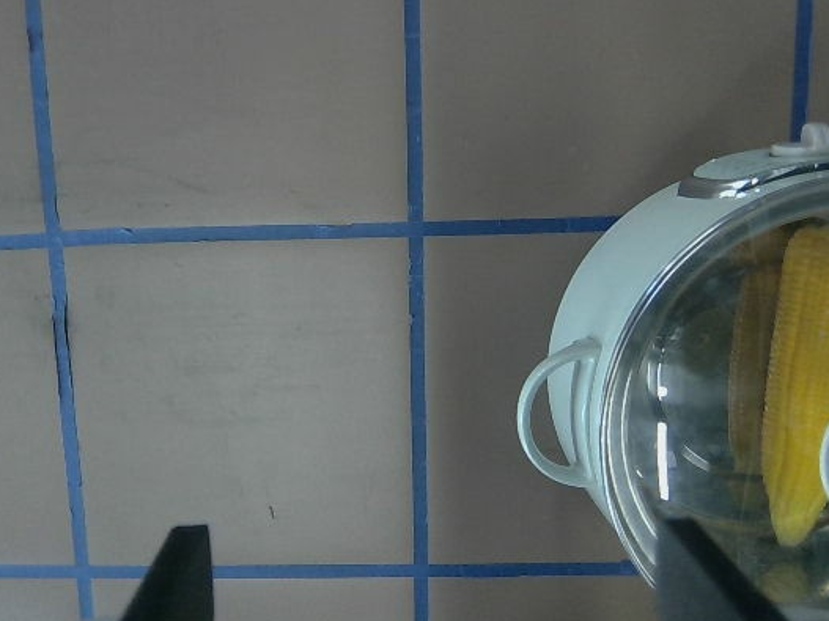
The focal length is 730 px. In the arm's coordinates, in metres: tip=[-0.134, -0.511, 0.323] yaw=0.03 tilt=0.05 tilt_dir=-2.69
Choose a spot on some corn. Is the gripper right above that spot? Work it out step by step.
Corn: pixel (818, 360)
Going straight down, the gripper lands at: (413, 302)
Gap right in the image ≈ 0.212 m
Gap up in the image ≈ -0.017 m
Image right, in the arm's axes = (cos(yaw), sin(yaw)) = (cos(0.03), sin(0.03)) = (1.000, 0.030)
Image up, in the arm's axes = (-sin(yaw), cos(yaw)) = (-0.030, 1.000)
Move = gap right · image right + gap up · image up = 0.212 · (1.000, 0.030) + (-0.017) · (-0.030, 1.000) = (0.213, -0.011) m
New position = tip + move = (-0.134, -0.511) + (0.213, -0.011) = (0.079, -0.522) m
Distance to move = √(0.213² + (-0.011)²) = 0.213 m
Lined up (within 0.02 m)? 0.213 ≥ 0.02, so no
